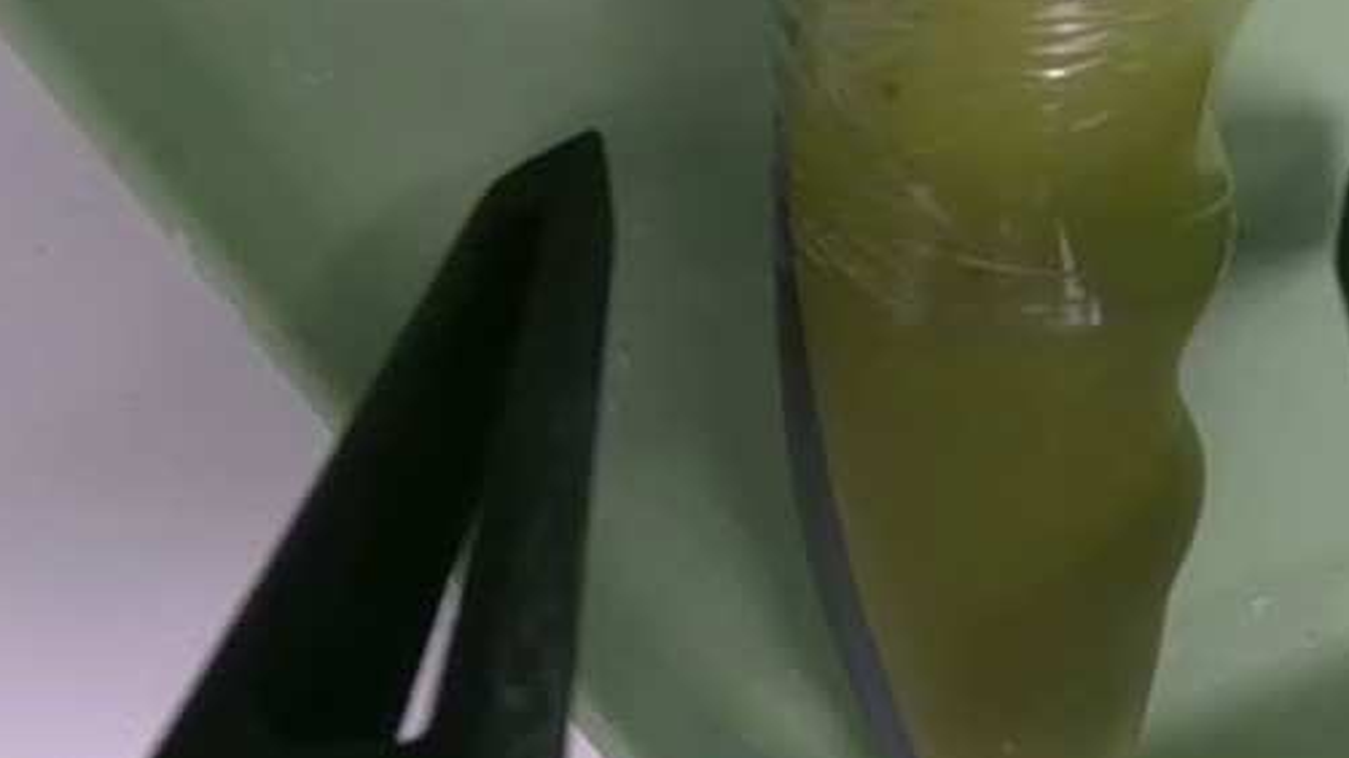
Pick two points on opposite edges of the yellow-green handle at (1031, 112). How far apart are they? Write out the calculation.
True size ≈ 2.5 cm
Opposite edges: (784, 105), (1211, 118)
Size in the image = √((1211 - 784)² + (118 - 105)²) = 427 px
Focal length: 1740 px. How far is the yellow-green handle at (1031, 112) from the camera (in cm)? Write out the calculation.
Distance from the camera = focal length × true size / size in the image = 1740 × 2.5 / 427 = 10.2 cm
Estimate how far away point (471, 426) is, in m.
0.105
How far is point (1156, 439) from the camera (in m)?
0.112
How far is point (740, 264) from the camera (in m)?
0.134
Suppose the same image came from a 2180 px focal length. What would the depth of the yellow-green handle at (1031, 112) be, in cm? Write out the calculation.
Distance from the camera = focal length × true size / size in the image = 2180 × 2.5 / 427 = 12.8 cm
